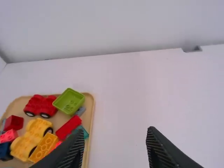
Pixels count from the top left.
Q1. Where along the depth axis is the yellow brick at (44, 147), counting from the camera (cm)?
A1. Approx. 30.7cm

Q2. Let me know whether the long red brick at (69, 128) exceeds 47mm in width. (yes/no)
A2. No

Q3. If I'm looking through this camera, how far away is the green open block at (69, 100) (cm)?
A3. Approx. 37.3cm

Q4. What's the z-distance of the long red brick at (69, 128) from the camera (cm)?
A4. Approx. 32.2cm

